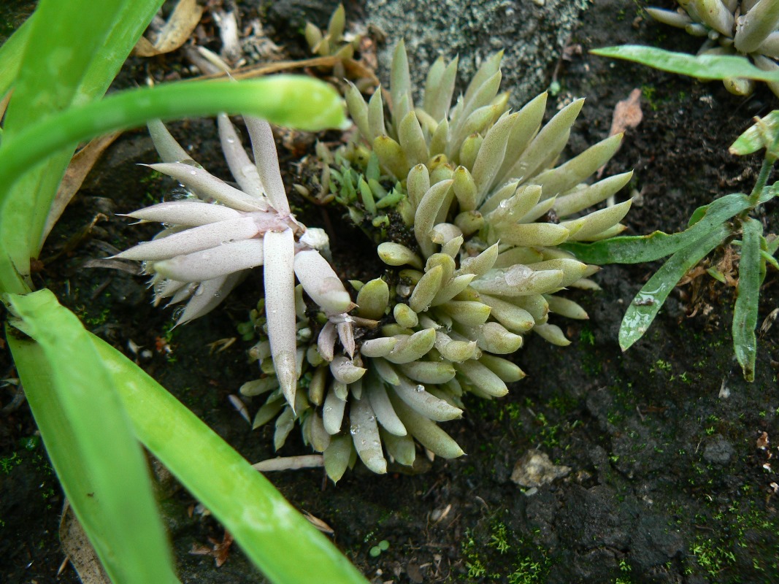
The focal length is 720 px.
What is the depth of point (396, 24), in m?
0.24
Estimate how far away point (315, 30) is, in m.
0.23
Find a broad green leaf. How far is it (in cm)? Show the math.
Location: (660, 238)
Edges: (577, 258), (748, 207)
Span in the image = sqrt((748 - 577)^2 + (258 - 207)^2) = 178 px
Real span ≈ 4.5 cm
Depth = focal length * real span / span in the image = 720 * 4.5 / 178 = 18.2 cm
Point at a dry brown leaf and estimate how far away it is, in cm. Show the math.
Location: (77, 177)
Edges: (42, 240), (115, 131)
Span in the image = sqrt((115 - 42)^2 + (240 - 131)^2) = 131 px
Real span ≈ 3.5 cm
Depth = focal length * real span / span in the image = 720 * 3.5 / 131 = 19.2 cm
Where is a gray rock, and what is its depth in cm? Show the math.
Location: (536, 469)
Edges: (511, 474), (570, 469)
Span in the image = sqrt((570 - 511)^2 + (474 - 469)^2) = 59 px
Real span ≈ 1.7 cm
Depth = focal length * real span / span in the image = 720 * 1.7 / 59 = 20.7 cm
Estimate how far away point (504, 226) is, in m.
0.18
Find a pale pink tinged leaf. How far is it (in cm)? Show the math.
Location: (281, 308)
Edges: (278, 233), (290, 406)
Span in the image = sqrt((290 - 278)^2 + (406 - 233)^2) = 173 px
Real span ≈ 3.9 cm
Depth = focal length * real span / span in the image = 720 * 3.9 / 173 = 16.2 cm
